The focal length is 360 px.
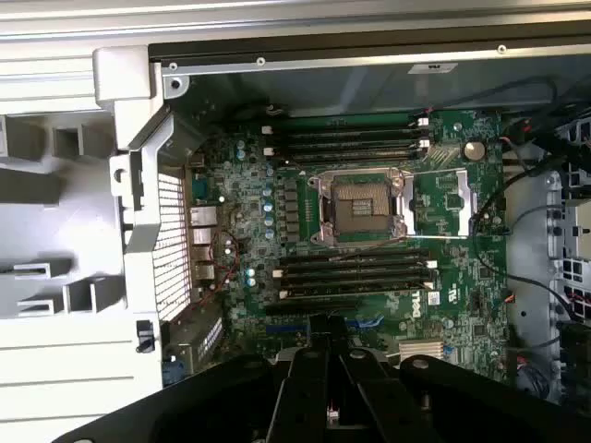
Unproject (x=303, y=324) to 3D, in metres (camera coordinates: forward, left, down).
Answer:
(0.362, -0.008, 0.099)

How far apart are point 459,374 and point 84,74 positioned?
423mm

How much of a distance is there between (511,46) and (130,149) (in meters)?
0.229

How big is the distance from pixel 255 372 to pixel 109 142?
344 millimetres

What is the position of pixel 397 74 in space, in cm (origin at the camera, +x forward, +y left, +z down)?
(25.6, -7.2, -10.7)

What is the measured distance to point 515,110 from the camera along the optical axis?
0.360 meters

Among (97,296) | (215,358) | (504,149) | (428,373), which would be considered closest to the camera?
(428,373)

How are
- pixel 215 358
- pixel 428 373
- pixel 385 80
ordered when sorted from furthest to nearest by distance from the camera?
1. pixel 215 358
2. pixel 385 80
3. pixel 428 373

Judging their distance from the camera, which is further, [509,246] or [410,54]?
[509,246]

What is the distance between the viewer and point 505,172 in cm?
36.8

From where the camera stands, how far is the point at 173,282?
267mm

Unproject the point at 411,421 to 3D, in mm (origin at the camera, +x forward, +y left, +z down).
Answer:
(74, -24, 40)

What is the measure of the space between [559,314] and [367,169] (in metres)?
0.252

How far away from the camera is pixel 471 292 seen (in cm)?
36.2

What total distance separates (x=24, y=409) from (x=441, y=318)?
0.447m

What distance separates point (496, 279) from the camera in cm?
36.2

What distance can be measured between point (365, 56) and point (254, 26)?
0.715 feet

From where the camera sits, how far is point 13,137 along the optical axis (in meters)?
0.334

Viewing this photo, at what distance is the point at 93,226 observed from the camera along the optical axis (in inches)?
14.53

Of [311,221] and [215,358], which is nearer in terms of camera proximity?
[215,358]

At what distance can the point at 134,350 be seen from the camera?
0.211 metres

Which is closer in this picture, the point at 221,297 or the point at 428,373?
the point at 428,373

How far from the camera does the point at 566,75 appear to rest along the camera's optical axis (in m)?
0.273
